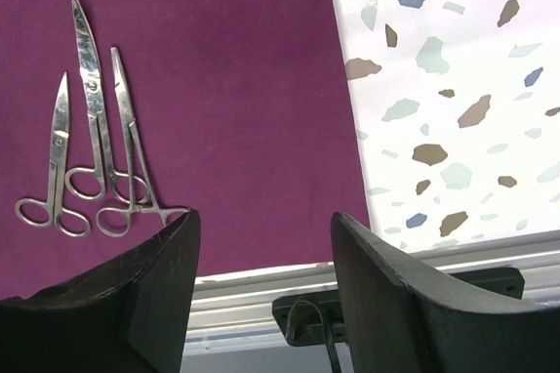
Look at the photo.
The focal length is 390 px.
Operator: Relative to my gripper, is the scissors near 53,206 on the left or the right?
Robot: left
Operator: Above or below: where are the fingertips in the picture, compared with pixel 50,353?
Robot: Above.
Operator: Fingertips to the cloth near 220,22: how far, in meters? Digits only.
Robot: 0.102
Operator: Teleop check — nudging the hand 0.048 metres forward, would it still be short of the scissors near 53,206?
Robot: Yes.
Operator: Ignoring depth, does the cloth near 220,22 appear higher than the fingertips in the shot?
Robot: Yes.
